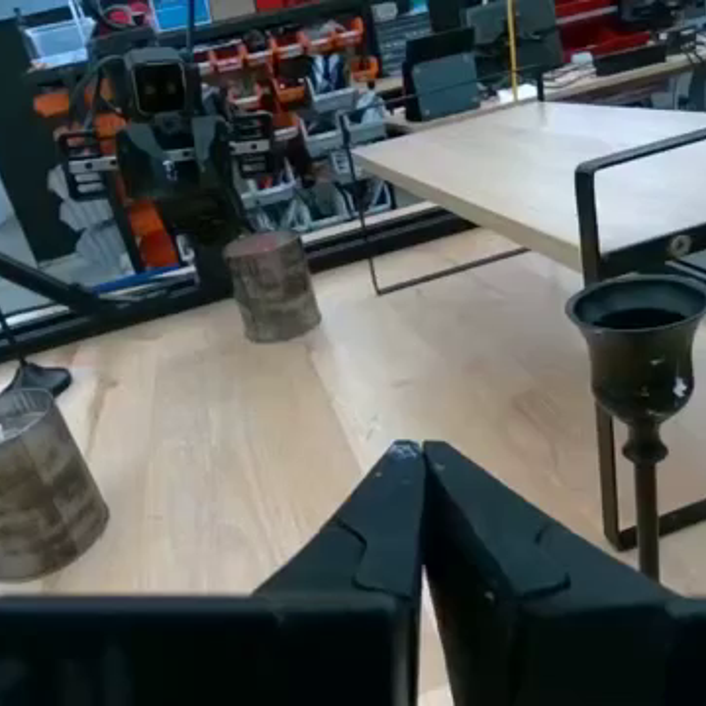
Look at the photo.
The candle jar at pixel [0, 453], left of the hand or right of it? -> Left.
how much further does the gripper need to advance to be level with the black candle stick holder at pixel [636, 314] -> 4.2 centimeters.
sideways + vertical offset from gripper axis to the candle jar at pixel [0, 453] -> Left: 20.3 centimeters, then down: 11.3 centimeters.
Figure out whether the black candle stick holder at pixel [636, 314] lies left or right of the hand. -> Right.
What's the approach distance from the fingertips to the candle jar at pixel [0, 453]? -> 20.2 centimeters.
